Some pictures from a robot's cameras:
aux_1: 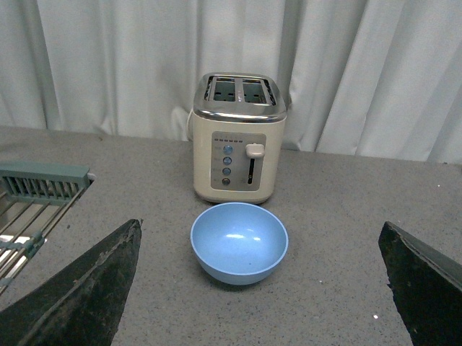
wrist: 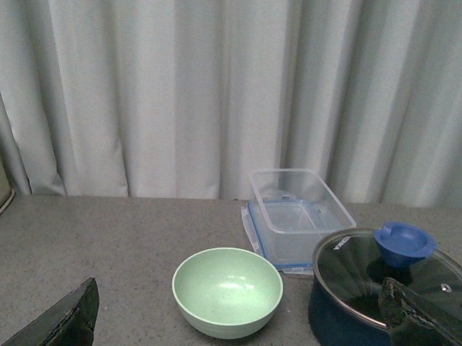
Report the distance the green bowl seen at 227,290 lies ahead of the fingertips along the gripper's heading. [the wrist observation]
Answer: about 27.1 cm
